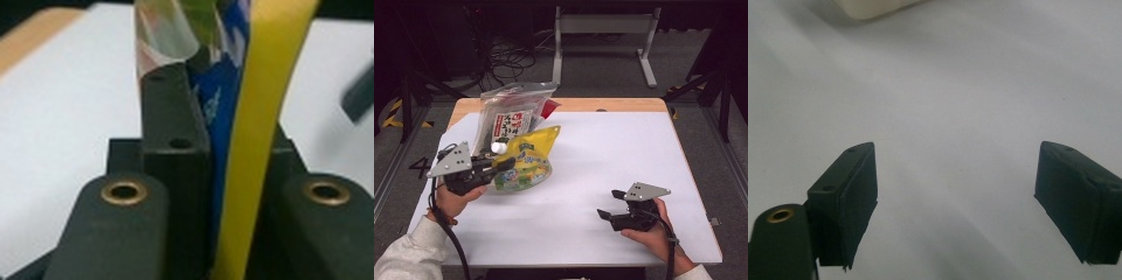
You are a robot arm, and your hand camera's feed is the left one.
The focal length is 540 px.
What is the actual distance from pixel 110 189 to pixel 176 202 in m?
0.012

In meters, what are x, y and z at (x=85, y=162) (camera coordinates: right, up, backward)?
(-0.080, -0.017, -0.417)

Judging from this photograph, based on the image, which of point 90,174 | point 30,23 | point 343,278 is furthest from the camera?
point 30,23

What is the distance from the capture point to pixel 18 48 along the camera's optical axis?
632 mm

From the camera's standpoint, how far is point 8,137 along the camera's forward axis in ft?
1.485

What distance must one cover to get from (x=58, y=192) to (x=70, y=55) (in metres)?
0.237

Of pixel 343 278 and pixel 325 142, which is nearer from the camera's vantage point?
pixel 343 278

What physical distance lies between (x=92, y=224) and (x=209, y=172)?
0.022 m

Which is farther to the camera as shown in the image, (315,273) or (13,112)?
(13,112)

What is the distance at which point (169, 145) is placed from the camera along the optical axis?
0.085 metres

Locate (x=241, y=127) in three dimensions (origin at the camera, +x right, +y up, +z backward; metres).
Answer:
(0.008, 0.002, -0.078)

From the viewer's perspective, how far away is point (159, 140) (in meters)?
0.087

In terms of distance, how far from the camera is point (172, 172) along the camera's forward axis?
0.275 feet

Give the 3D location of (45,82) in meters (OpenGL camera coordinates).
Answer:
(-0.143, 0.058, -0.534)

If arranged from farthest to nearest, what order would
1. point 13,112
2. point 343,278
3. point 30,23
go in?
point 30,23
point 13,112
point 343,278

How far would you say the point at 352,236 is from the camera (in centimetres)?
6.9

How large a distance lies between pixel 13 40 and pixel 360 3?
1.858 feet

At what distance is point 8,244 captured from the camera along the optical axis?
0.346 m

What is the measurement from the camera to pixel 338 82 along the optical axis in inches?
19.53

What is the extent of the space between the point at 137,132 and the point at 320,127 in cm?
14.9

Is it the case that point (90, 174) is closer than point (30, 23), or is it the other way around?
point (90, 174)

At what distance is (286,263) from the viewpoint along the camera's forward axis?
0.081 meters

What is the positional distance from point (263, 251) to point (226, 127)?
2.2cm
